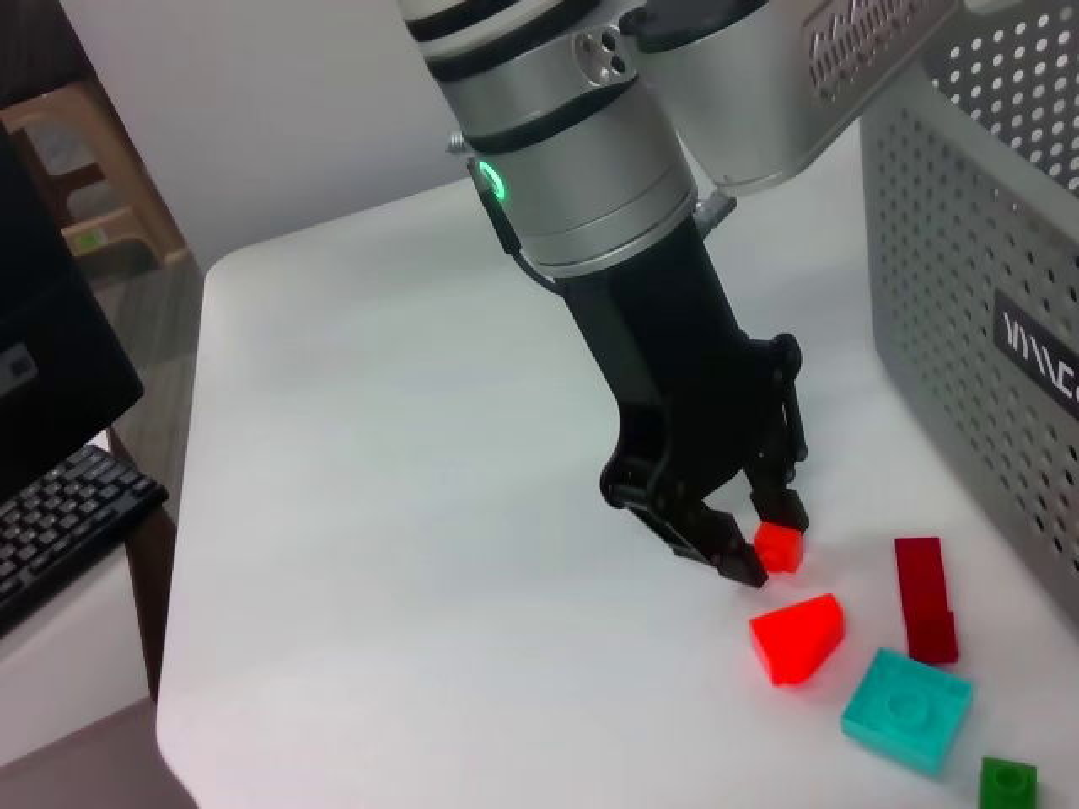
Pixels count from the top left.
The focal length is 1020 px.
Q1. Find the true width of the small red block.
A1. 1.7 cm

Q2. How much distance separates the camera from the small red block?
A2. 38.5 cm

